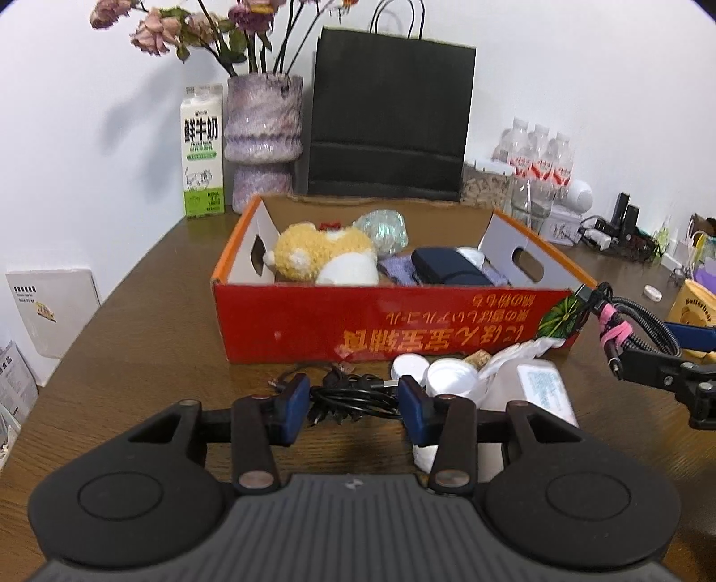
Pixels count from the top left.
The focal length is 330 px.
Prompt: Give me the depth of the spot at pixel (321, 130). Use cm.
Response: about 47.8 cm

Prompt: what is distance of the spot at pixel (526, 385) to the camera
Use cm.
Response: about 15.7 cm

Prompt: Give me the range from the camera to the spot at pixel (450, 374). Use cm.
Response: about 23.1 cm

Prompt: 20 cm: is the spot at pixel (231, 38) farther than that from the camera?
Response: yep

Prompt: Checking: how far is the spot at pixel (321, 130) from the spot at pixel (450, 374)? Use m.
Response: about 0.423 m

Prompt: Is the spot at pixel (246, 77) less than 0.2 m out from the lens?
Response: nope

